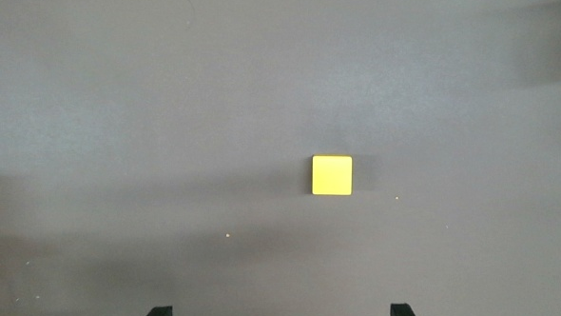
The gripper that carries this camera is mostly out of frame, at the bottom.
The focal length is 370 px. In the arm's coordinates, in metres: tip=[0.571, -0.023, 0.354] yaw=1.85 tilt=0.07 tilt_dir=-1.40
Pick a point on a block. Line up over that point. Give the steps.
Block: pixel (332, 175)
Where the gripper would land: (313, 192)
Error right in the image ≈ 0.026 m
Error up in the image ≈ 0.028 m
Image right, in the arm's axes = (cos(yaw), sin(yaw)) = (cos(1.85), sin(1.85)) = (-0.276, 0.961)
Image up, in the arm's axes = (-sin(yaw), cos(yaw)) = (-0.961, -0.276)
Move = error right * image right + error up * image up = 0.026 * (-0.276, 0.961) + 0.028 * (-0.961, -0.276) = (-0.034, 0.017) m
Target = tip + move = (0.571, -0.023) + (-0.034, 0.017) = (0.537, -0.006) m
Distance to move = sqrt((-0.034)^2 + 0.017^2) = 0.038 m
Lined up already (within 0.02 m)? 0.038 >= 0.02, so no
